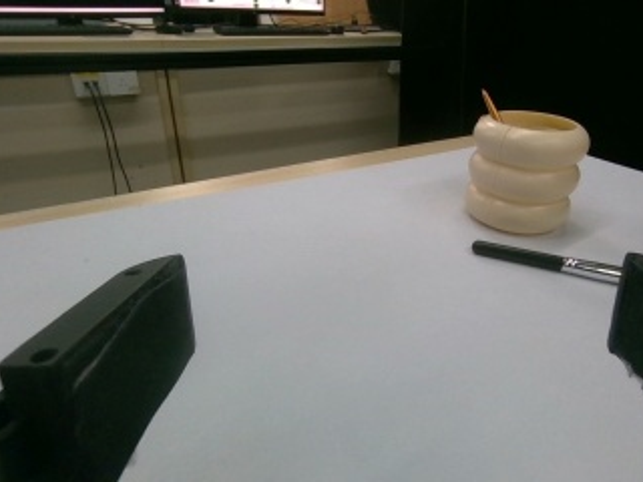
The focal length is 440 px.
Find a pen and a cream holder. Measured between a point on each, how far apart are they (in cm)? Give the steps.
Pen: at (593, 270), depth ≈ 35.0 cm
Cream holder: at (531, 145), depth ≈ 37.0 cm
Gap in the image plane ≈ 11.3 cm
Depth gap = 37.0 - 35.0 = 2.0 cm
Distance = sqrt(gap in the image plane^2 + depth gap^2) = sqrt(11.3^2 + 2.0^2) = 11.5 cm
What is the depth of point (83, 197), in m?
1.371
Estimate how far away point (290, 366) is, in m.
0.256
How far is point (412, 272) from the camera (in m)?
0.352
